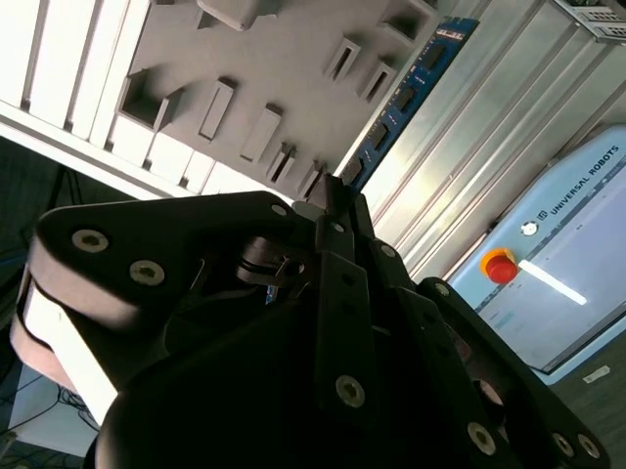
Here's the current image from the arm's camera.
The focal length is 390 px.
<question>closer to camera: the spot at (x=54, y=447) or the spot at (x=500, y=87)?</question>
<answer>The spot at (x=500, y=87), it seems.</answer>
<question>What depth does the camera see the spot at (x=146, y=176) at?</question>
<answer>Roughly 40.2 cm from the viewpoint.</answer>
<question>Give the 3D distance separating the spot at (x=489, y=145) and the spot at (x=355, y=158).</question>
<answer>Looks like 26.9 cm.</answer>
